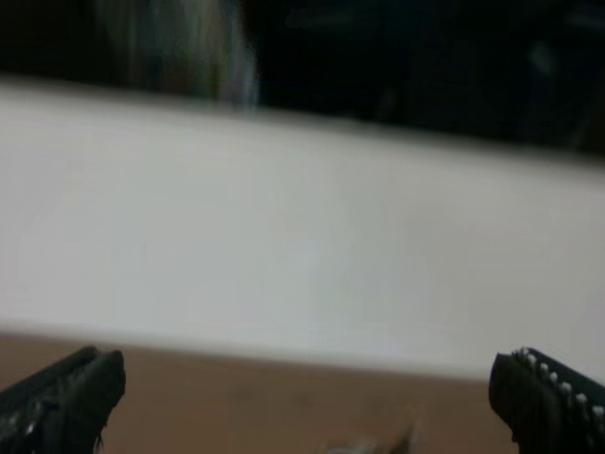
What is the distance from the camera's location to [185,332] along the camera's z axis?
2.132ft

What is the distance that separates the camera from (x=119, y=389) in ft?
0.330

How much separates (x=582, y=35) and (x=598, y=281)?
0.396 meters

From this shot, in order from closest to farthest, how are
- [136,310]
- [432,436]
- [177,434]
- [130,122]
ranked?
1. [177,434]
2. [432,436]
3. [130,122]
4. [136,310]

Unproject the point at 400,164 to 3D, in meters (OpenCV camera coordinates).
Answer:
(0.147, -0.094, 0.615)

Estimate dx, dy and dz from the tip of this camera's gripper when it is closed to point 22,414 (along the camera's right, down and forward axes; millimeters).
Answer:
(-46, -4, -29)

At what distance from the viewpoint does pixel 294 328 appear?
0.655 meters

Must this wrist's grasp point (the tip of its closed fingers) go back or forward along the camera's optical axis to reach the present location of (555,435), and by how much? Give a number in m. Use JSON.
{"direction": "back", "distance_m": 0.018}

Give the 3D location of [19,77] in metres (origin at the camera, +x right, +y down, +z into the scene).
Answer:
(-0.393, -0.208, 0.571)

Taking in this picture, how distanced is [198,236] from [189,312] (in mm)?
122

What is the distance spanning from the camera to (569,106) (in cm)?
63.0

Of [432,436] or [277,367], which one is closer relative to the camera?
[432,436]

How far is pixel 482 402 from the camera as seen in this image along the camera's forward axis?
642mm

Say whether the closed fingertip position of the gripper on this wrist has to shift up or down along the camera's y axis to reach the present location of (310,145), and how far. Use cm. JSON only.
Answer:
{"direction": "up", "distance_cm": 15.3}

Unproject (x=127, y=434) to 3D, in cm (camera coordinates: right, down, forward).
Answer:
(-20.6, 24.4, 48.2)

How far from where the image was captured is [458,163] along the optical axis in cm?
62.0

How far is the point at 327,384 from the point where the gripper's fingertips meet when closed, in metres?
0.582

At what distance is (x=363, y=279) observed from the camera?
2.115 feet

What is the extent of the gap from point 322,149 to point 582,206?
17.03 inches

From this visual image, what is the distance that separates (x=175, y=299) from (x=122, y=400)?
0.521 feet

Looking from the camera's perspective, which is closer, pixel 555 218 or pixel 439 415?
pixel 439 415

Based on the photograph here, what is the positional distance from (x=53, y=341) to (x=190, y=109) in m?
0.425

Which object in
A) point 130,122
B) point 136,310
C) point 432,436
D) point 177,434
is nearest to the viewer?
point 177,434

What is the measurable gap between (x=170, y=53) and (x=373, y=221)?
1.248ft

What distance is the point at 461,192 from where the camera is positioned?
62.8 centimetres

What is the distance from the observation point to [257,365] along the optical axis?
662 millimetres

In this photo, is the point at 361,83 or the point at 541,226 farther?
the point at 541,226
